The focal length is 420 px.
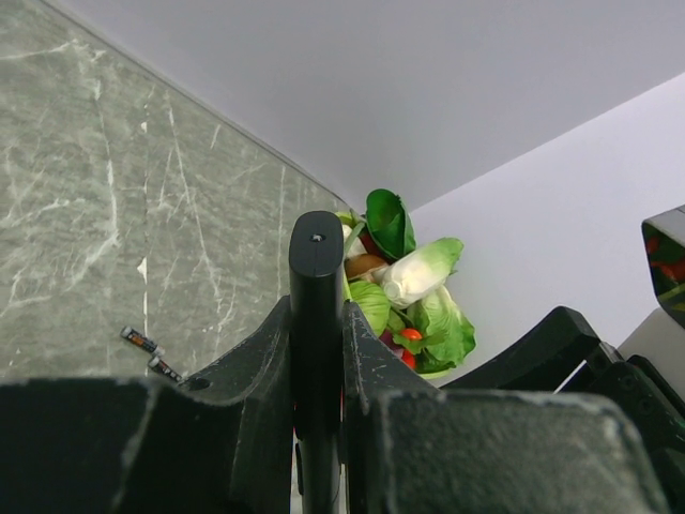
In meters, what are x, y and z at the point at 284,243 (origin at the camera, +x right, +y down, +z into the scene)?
(-0.089, -0.025, 0.656)

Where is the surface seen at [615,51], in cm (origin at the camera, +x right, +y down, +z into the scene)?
(46.9, -35.5, 70.7)

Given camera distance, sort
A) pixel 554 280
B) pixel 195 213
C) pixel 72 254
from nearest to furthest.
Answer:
pixel 72 254, pixel 195 213, pixel 554 280

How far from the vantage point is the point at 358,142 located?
798 millimetres

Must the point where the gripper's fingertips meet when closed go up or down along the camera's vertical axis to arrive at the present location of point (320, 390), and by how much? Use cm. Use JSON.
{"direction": "down", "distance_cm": 1.8}

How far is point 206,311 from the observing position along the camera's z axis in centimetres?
46.6

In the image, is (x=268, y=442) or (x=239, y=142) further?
(x=239, y=142)

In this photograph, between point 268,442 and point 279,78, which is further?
point 279,78

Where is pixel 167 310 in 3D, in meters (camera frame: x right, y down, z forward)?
(-0.176, 0.051, 0.424)

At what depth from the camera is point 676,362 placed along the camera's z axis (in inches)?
5.54

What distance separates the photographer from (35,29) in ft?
1.43

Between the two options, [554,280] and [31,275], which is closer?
[31,275]

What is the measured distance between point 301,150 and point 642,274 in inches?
25.39

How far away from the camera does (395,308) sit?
2.415ft

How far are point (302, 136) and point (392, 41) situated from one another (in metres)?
0.23

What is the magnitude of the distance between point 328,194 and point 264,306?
385 millimetres

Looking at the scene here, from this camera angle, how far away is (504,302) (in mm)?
838

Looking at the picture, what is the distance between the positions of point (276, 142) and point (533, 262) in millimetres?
548

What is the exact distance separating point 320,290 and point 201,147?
54.4 cm

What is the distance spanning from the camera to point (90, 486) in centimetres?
3.1

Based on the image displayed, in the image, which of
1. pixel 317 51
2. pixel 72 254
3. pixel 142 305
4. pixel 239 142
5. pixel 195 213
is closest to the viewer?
pixel 72 254

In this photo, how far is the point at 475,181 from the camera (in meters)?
0.95

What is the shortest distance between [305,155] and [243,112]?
15.4cm

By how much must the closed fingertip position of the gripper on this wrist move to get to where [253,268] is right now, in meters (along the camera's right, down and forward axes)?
(-0.113, -0.006, 0.418)

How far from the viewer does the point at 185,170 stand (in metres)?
0.54

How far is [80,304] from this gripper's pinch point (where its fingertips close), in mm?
298

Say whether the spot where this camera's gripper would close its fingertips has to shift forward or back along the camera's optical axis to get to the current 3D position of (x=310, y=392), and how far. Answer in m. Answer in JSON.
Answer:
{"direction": "back", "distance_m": 0.034}
